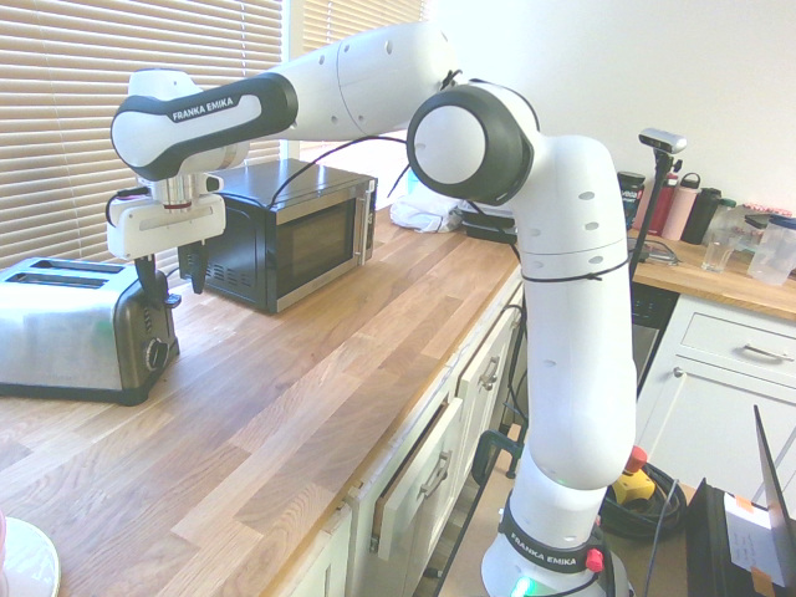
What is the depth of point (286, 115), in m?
0.533
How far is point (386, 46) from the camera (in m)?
0.500
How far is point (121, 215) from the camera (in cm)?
68.6
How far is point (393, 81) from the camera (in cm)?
50.4
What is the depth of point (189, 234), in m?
0.797
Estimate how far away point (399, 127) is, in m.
0.550
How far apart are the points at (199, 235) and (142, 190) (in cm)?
12.2
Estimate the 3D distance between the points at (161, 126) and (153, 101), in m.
0.031
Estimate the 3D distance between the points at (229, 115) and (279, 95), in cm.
6.4
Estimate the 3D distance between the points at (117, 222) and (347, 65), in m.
0.403
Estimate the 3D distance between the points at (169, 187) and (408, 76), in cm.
41.3
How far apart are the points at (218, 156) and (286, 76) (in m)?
0.186
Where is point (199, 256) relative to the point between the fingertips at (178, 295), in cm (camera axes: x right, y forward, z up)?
3.3, 0.6, 6.5
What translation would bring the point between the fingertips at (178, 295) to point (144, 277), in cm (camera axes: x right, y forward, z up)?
-2.3, -6.5, 2.7
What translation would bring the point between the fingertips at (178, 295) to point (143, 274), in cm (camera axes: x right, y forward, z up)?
-2.3, -6.9, 3.2
